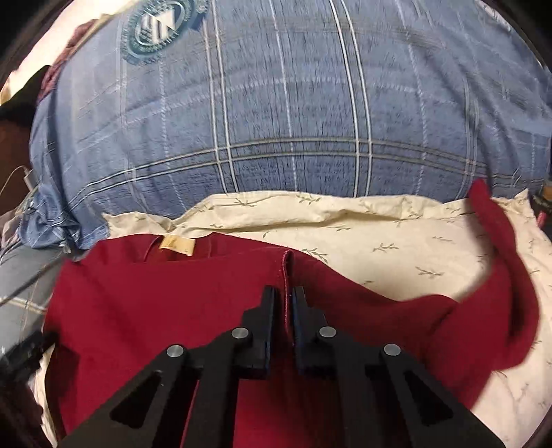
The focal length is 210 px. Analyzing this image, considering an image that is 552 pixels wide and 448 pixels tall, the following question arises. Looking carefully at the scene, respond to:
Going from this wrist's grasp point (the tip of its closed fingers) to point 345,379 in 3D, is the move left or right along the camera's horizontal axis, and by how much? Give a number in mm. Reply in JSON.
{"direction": "right", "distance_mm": 19}

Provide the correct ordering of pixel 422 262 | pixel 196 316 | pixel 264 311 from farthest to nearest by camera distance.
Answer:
pixel 422 262 > pixel 196 316 > pixel 264 311

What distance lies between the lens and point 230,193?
0.247 meters

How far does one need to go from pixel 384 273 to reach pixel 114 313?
258mm

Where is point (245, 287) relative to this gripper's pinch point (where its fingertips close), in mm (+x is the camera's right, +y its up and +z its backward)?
(-25, -1, -17)

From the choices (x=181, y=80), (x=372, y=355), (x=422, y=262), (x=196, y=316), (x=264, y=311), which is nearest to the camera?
(x=372, y=355)

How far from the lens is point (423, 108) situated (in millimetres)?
172

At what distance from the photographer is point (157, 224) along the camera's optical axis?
0.285 m

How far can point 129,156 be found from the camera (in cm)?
24.2

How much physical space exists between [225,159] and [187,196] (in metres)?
0.078

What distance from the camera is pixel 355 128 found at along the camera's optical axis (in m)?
0.204

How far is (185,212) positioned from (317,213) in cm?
18.3

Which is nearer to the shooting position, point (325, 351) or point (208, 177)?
point (325, 351)

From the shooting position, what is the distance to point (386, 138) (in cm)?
20.2

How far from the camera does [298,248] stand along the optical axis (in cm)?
20.5

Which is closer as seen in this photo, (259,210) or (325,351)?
(325,351)

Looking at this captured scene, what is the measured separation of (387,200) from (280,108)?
0.163 metres

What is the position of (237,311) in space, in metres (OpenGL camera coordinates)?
(-0.028, -0.052, -0.136)

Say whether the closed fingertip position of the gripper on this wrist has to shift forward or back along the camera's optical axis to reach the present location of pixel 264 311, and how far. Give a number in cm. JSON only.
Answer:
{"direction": "back", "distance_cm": 3.6}

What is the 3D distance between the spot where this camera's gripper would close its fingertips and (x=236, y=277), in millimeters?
41

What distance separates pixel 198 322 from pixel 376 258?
16.2 cm

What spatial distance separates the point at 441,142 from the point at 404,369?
260 millimetres

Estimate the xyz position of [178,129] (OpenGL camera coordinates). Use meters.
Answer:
(-0.127, 0.133, -0.225)

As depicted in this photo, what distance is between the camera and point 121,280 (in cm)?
17.9

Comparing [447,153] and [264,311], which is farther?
[447,153]

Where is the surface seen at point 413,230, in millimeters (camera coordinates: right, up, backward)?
(148, 5, -201)

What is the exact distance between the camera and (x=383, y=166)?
0.219 m
